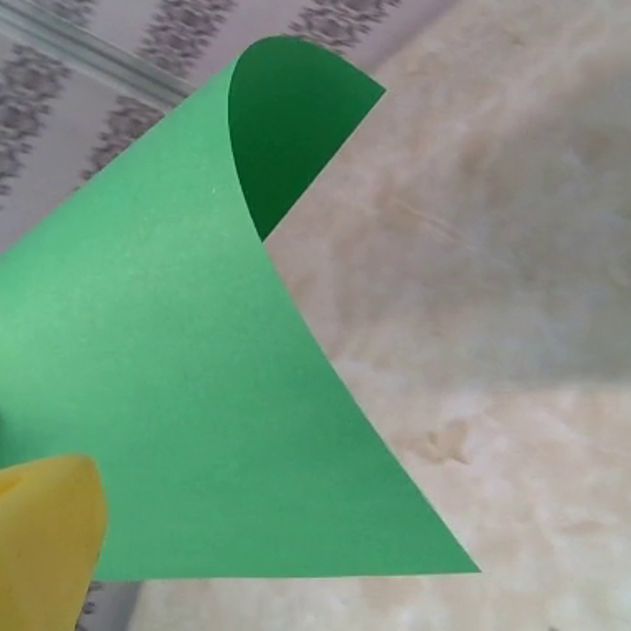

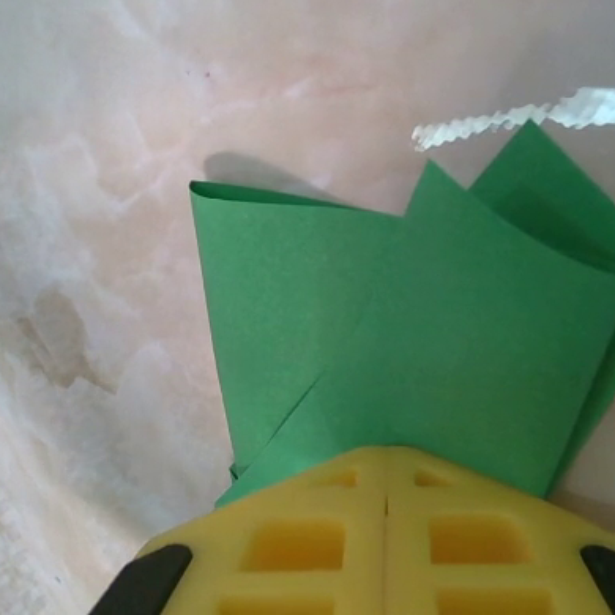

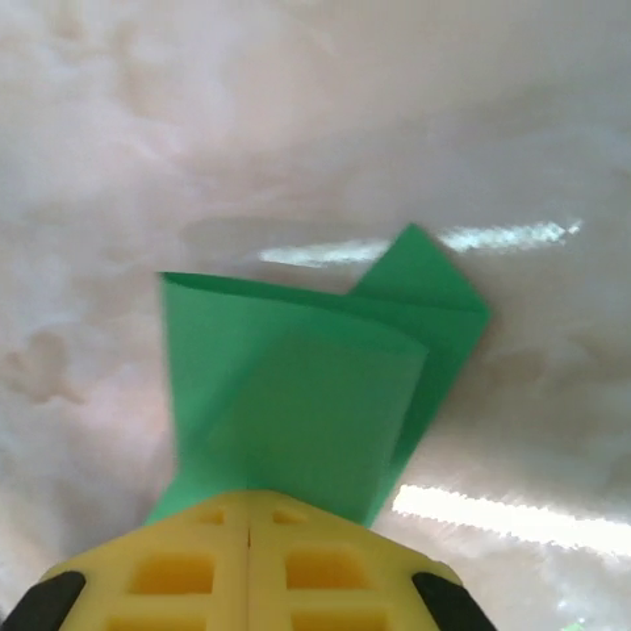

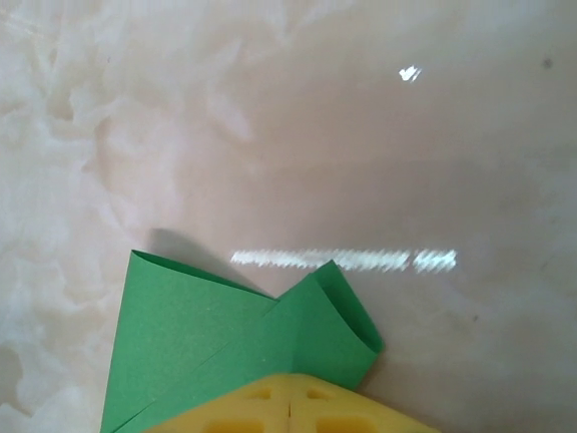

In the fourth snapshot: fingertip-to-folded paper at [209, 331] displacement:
left: 0.02 m, then up: 0.01 m, then forward: 0.01 m
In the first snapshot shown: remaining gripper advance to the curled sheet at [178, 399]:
0.04 m
